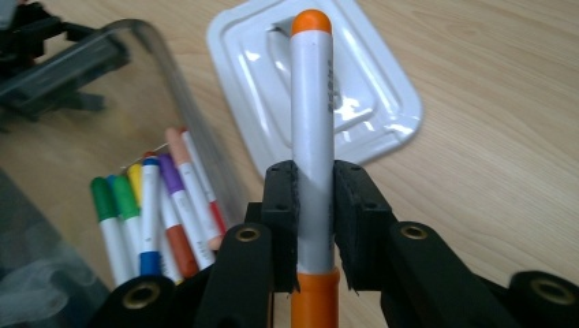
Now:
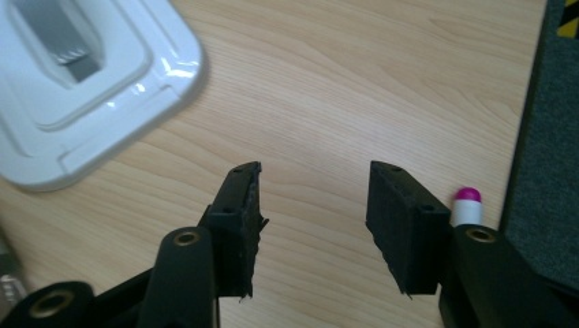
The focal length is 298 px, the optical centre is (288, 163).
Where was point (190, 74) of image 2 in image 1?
[411, 126]
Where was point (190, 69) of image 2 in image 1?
[411, 121]
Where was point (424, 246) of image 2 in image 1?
on the gripper
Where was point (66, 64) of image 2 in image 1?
hidden
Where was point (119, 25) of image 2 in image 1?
[353, 73]
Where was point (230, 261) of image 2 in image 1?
on the gripper
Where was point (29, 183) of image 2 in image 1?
hidden
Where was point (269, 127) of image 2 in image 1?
[472, 182]
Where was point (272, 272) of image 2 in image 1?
hidden
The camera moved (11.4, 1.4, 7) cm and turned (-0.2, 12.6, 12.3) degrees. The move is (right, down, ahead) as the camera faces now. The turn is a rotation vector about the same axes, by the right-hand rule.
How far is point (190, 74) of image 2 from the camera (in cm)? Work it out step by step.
Same point in image 1: (411, 126)
Lens distortion: small
Without the rotation = (411, 126) rotated by (0.2, -12.6, -12.3) degrees = (330, 110)
Shift in x = 330 - 190 = 140 px
Pixels from centre = 330 - 288 = 42 px
Depth = (focal length × move right - pixels from centre × move ahead) / shift = (298 × 11.4 - 42 × 7) / 140 = (3397.2 - 294) / 140 = 3103.2 / 140 = 22.2 cm
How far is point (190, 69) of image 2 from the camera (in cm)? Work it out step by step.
Same point in image 1: (411, 121)
Lens distortion: small
Without the rotation = (411, 121) rotated by (0.2, -12.6, -12.3) degrees = (329, 105)
Shift in x = 329 - 190 = 139 px
Pixels from centre = 329 - 288 = 41 px
Depth = (focal length × move right - pixels from centre × move ahead) / shift = (298 × 11.4 - 41 × 7) / 139 = (3397.2 - 287) / 139 = 3110.2 / 139 = 22.4 cm
